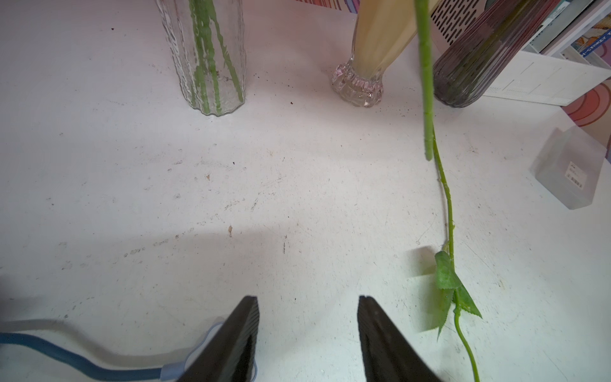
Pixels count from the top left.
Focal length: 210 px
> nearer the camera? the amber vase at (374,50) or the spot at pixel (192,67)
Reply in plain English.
In this photo, of the amber vase at (374,50) and the spot at pixel (192,67), the one closer to the camera is the spot at pixel (192,67).
